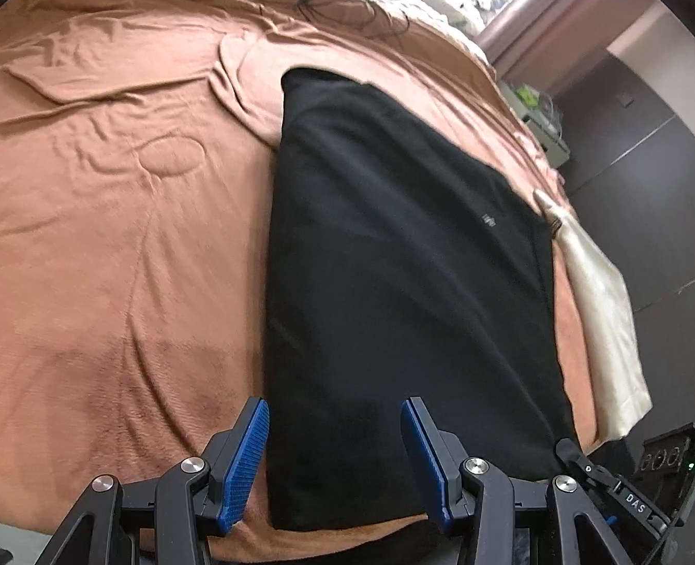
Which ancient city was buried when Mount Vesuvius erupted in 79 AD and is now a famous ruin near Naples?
The city was Pompeii.
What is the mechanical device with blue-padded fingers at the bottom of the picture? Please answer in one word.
Gripper
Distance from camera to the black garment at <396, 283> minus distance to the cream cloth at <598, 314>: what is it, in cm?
-21.5
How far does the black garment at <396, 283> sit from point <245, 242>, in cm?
10.0
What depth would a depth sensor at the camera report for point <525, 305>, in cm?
21.0
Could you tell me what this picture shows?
A robot gripper with blue-padded fingers is held over a dark piece of fabric lying on a wrinkled orange-brown cover, with a cream item off to the right.
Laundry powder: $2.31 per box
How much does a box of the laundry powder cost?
$2.31 per box
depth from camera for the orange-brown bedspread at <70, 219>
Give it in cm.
14.4
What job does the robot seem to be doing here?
It seems to be handling or folding a piece of fabric.
